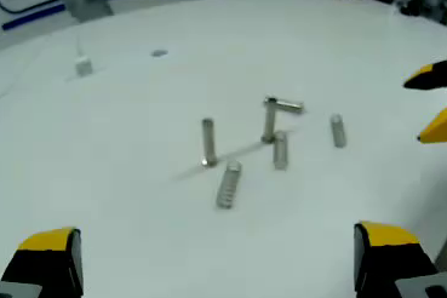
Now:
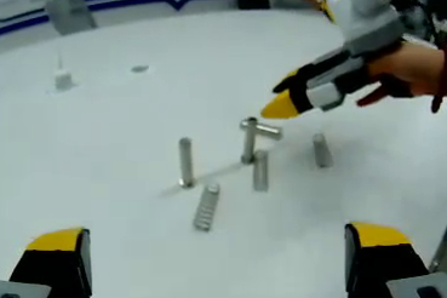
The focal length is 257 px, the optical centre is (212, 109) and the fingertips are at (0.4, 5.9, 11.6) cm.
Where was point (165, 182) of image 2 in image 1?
[186, 163]
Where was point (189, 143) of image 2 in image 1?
[211, 123]
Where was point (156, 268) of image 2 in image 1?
[178, 246]
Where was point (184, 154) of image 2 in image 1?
[207, 133]
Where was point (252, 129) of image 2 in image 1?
[272, 109]
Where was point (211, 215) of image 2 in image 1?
[233, 193]
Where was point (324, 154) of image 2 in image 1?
[340, 135]
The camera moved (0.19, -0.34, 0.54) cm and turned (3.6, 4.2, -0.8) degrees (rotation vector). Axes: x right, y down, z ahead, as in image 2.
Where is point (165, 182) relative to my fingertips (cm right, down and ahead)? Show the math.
Match in image 1: (186, 163)
Lens distortion: small
Corrected for the turn = (186, 163) rotated by (-3.6, -4.2, 0.8) degrees = (165, 180)
Disparity in y = 180 − 182 = -2 px, too small to triangulate
Depth by eye ≈ 27.2 cm
Right of the camera ≈ -5.2 cm
Down from the camera ≈ 8.0 cm
From the fingertips = (right, down, depth) − fingertips = (-5.2, 8.0, 27.2) − (0.4, 5.9, 11.6) = (-5.6, 2.1, 15.6) cm
Between the fingers? no
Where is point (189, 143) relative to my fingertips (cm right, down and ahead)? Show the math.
Match in image 1: (211, 123)
Lens distortion: small
Corrected for the turn = (211, 123) rotated by (-3.6, -4.2, 0.8) degrees = (192, 139)
Disparity in y = 139 − 143 = -4 px, too small to triangulate
Depth by eye ≈ 24.3 cm
Right of the camera = (x − centre x) × depth / focal length = (189 − 212) × 24.3 / 257 = -2.2 cm
Down from the camera = (y − centre y) × depth / focal length = (143 − 109) × 24.3 / 257 = 3.2 cm
From the fingertips = (right, down, depth) − fingertips = (-2.2, 3.2, 24.3) − (0.4, 5.9, 11.6) = (-2.6, -2.7, 12.7) cm
Between the fingers? no
